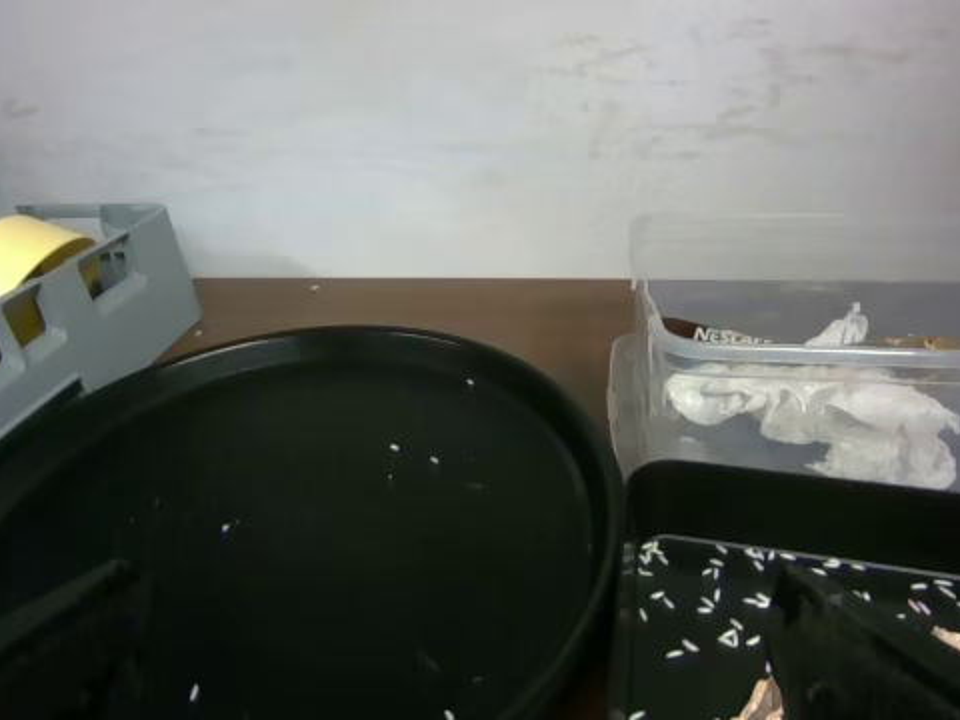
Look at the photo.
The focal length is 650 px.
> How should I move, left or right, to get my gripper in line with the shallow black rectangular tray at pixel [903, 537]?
Right
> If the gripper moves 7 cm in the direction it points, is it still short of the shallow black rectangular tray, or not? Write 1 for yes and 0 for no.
1
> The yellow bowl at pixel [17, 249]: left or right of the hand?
Left
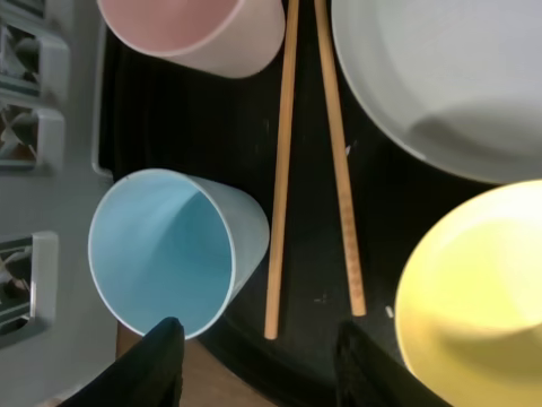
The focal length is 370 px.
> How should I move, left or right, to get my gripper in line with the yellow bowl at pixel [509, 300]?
Right
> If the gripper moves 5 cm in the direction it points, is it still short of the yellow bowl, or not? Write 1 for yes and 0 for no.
1
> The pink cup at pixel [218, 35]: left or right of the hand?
Left
